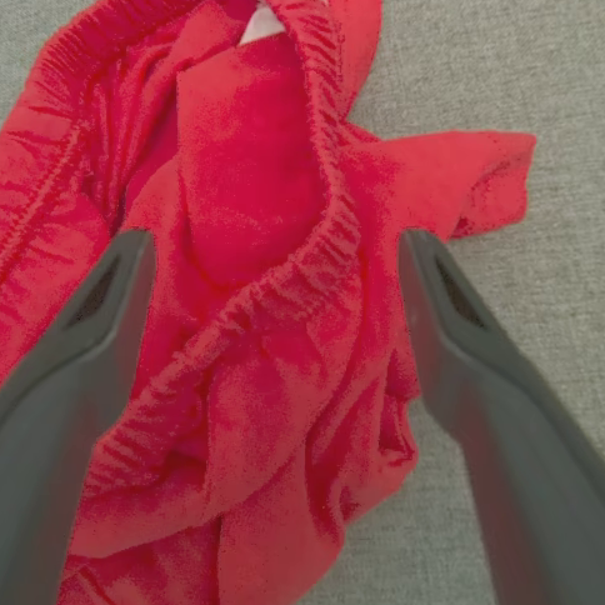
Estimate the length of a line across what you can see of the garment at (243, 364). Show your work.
True span ≈ 12.1 cm
Opposite edges: (1, 130), (382, 499)
Span in the image = √((382 - 1)² + (499 - 130)²) = 530 px
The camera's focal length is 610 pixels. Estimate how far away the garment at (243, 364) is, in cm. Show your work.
Depth = focal length × true span / span in the image = 610 × 12.1 / 530 = 13.9 cm
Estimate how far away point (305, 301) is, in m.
0.128
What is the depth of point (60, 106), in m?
0.150
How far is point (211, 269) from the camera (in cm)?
13.4
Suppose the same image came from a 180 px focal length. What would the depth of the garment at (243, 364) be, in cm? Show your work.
Depth = focal length × true span / span in the image = 180 × 12.1 / 530 = 4.1 cm
